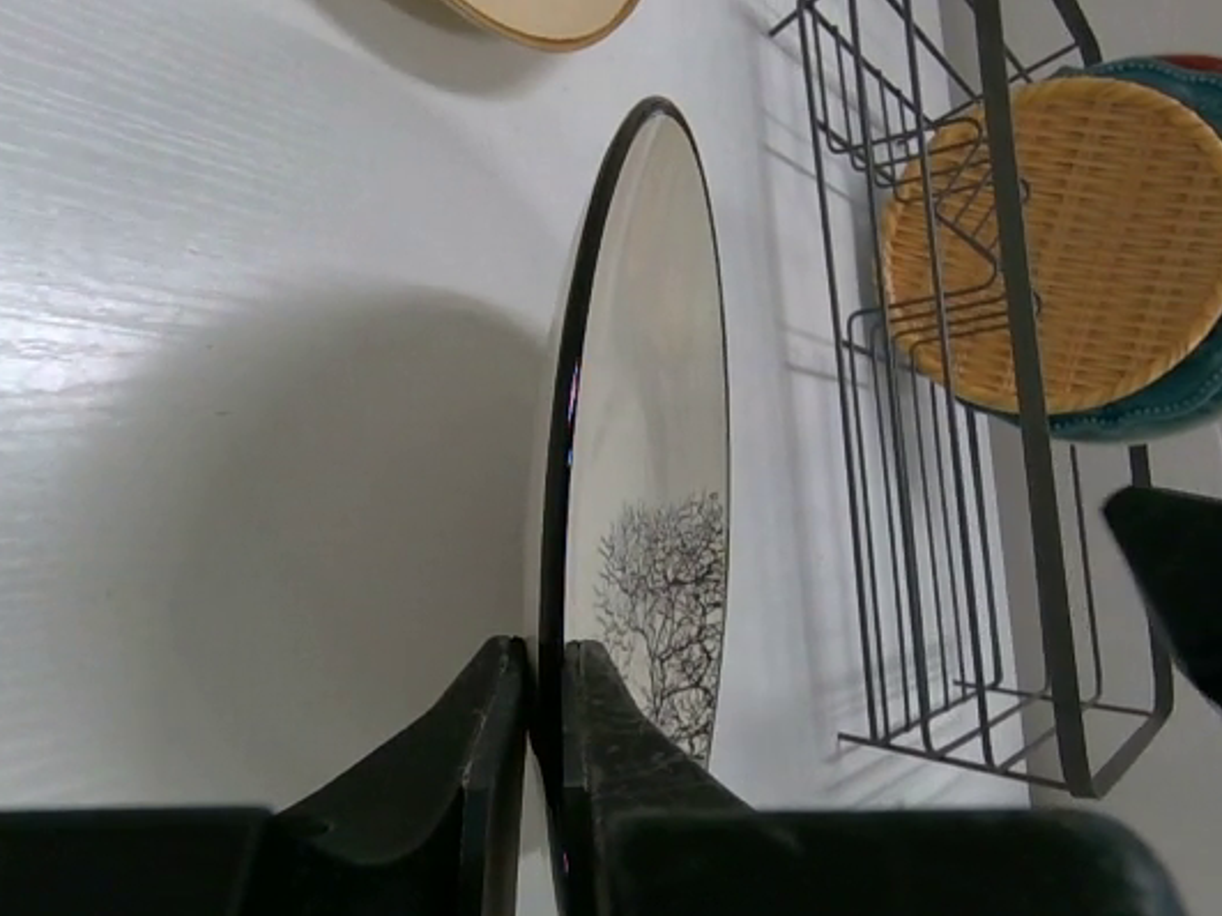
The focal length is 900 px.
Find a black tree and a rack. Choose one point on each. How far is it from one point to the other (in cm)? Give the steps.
Black tree: at (661, 578), depth ≈ 22.8 cm
Rack: at (891, 410), depth ≈ 48.8 cm
Difference across the image ≈ 17.1 cm
Depth difference = 48.8 - 22.8 = 26.0 cm
Straight-line distance = √(difference across the image² + depth difference²) = √(17.1² + 26.0²) = 31.1 cm
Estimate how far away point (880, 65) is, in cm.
57.6
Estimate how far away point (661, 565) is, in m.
0.23
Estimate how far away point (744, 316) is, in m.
0.41
